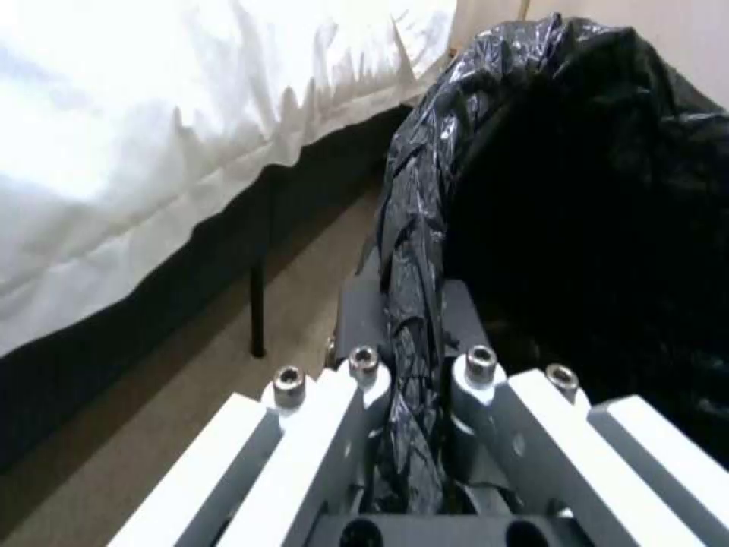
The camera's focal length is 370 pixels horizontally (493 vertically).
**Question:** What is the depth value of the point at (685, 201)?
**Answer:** 17.5 centimeters

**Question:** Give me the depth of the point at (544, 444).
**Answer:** 7.1 centimeters

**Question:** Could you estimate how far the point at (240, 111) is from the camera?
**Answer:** 38.7 centimeters

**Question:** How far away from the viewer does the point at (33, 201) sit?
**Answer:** 22.7 centimeters

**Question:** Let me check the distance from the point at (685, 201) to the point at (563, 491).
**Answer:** 17.0 centimeters

